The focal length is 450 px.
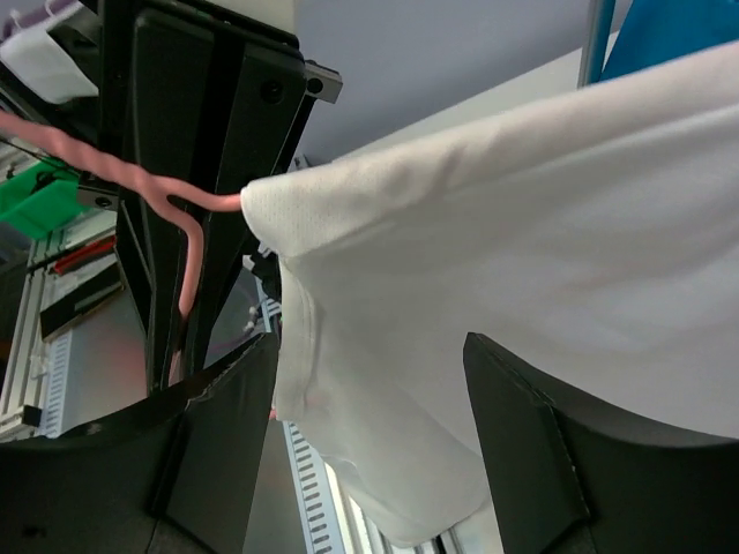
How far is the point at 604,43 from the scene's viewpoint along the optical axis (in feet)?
1.493

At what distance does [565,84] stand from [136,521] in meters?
0.795

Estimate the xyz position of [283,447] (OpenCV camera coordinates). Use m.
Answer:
(-0.108, 0.197, 0.538)

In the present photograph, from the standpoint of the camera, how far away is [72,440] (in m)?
0.061

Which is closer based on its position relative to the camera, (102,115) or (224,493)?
(224,493)

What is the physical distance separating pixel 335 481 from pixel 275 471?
0.255 ft

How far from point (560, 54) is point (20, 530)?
36.49 inches

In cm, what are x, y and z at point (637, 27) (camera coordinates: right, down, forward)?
(25.4, -24.6, 43.1)

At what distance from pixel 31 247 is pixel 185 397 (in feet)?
3.375

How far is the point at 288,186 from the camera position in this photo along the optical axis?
124 mm

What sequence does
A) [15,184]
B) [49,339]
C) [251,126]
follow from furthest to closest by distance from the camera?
[15,184] → [49,339] → [251,126]

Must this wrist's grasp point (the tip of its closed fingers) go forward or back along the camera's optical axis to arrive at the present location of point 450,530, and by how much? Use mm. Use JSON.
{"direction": "forward", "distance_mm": 294}

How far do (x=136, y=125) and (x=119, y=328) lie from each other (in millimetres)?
672

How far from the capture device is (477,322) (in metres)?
0.181

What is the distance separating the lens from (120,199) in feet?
0.585

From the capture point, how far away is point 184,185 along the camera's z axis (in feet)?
0.462

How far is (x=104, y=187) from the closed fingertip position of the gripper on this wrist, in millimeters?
126

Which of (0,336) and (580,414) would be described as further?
(0,336)

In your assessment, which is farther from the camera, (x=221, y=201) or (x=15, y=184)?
(x=15, y=184)

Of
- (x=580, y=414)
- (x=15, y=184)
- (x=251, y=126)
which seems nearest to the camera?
(x=580, y=414)

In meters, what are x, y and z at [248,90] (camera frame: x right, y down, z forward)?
(-0.039, -0.060, 0.140)

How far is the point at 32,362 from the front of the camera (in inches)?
28.64

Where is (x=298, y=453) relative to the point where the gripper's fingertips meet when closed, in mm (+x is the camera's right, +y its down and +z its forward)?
(-87, 181, 378)

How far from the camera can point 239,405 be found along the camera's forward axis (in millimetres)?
108

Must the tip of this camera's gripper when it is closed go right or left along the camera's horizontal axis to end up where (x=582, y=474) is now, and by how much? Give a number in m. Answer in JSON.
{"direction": "right", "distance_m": 0.032}

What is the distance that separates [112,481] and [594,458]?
6.4 centimetres

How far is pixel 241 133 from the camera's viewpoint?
5.76 inches
